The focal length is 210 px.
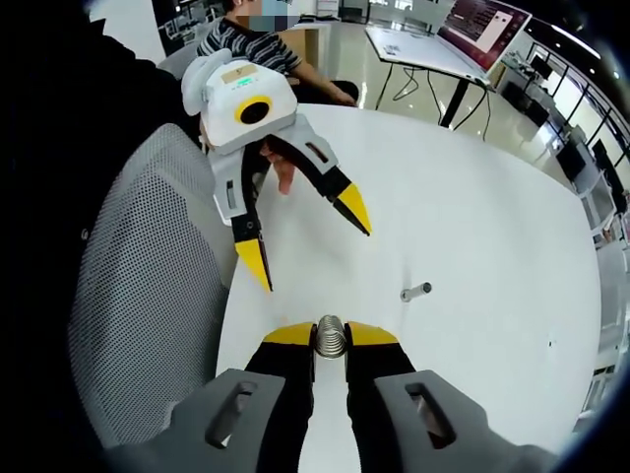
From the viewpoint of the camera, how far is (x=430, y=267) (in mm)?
248

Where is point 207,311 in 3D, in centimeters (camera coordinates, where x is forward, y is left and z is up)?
(23.0, 15.2, -10.3)

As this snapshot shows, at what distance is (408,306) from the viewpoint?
8.97 inches

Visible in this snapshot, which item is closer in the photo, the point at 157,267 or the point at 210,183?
the point at 157,267

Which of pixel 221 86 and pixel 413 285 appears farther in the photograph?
pixel 413 285

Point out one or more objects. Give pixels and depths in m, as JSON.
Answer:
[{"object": "held spring", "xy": [331, 338], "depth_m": 0.100}]

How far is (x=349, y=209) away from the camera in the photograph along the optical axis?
0.594 ft

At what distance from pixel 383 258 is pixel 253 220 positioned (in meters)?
0.166

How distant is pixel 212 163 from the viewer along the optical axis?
158 millimetres

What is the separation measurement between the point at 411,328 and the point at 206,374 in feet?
0.931

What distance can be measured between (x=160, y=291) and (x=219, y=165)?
150mm

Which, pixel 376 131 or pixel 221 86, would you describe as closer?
pixel 221 86

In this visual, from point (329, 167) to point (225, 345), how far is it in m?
0.233

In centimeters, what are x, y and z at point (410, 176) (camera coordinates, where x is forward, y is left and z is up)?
(31.1, -14.4, 9.2)

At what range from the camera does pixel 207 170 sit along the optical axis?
0.718 feet

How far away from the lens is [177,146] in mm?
171

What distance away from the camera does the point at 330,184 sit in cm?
17.8

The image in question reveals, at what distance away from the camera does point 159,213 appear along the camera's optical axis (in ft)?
0.563
